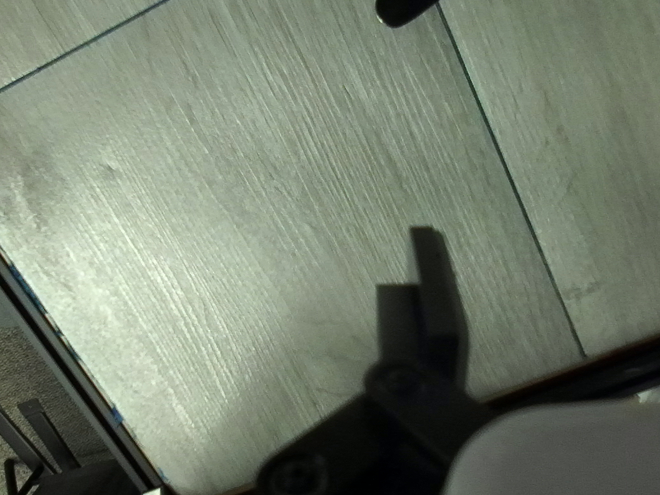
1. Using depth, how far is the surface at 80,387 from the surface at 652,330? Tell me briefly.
Somewhere around 0.385 meters.
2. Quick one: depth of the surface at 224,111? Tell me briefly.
Maybe 0.389 meters.
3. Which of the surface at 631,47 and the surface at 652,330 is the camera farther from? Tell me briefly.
The surface at 652,330, by depth.
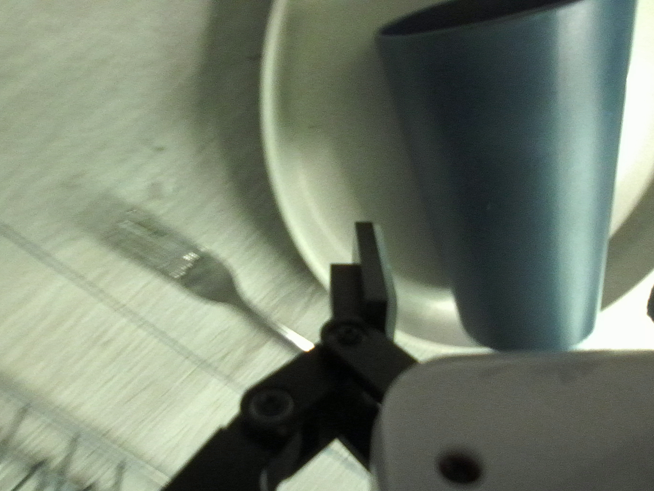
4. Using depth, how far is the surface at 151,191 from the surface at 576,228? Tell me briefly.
Somewhere around 0.166 meters.
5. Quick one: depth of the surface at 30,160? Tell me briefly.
Maybe 0.176 meters.
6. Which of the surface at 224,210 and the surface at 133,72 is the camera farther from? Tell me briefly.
The surface at 224,210, by depth.
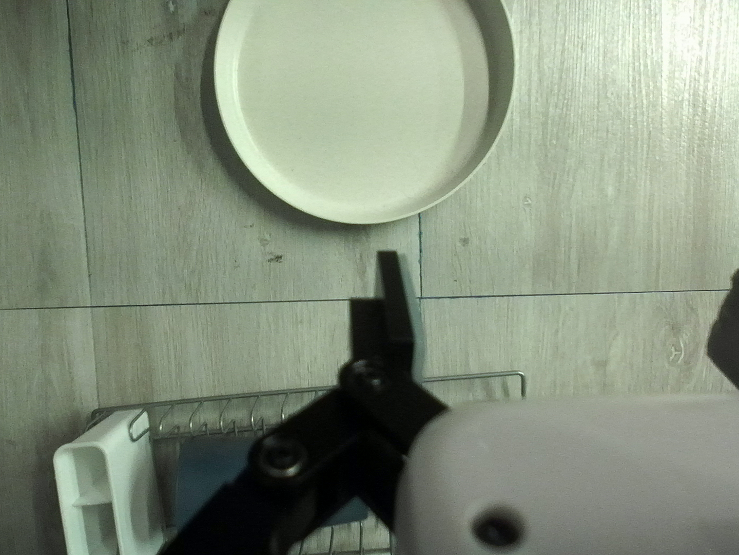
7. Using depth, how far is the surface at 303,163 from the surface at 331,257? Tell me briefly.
Somewhere around 0.086 meters.
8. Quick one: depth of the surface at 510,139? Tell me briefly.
Maybe 0.488 meters.
